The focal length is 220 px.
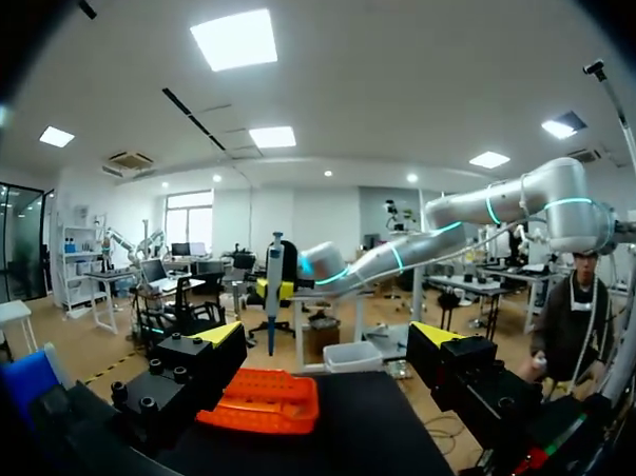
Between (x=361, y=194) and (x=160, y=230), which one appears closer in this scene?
(x=160, y=230)

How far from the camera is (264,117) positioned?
93.81 inches

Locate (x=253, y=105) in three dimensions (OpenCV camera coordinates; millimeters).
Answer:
(-720, -1469, 2100)

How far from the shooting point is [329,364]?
1.478 meters

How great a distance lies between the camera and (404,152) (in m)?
3.415

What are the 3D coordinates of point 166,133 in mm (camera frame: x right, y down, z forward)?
(-2050, -1422, 2260)

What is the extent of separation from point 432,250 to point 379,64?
177.4 centimetres

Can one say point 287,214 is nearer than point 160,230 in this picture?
No

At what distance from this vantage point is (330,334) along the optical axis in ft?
6.931

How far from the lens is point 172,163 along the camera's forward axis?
11.157ft

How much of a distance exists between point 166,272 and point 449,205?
246.0cm

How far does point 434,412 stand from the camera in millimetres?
1011

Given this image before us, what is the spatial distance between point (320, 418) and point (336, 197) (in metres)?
5.139

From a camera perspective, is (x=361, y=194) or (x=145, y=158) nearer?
(x=145, y=158)

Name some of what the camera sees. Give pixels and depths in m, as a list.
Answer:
- orange bin (263, 401): 0.437 m

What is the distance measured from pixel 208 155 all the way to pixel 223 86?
6.239ft

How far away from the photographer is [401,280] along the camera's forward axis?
4.373 metres

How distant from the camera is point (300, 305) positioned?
168.9 centimetres
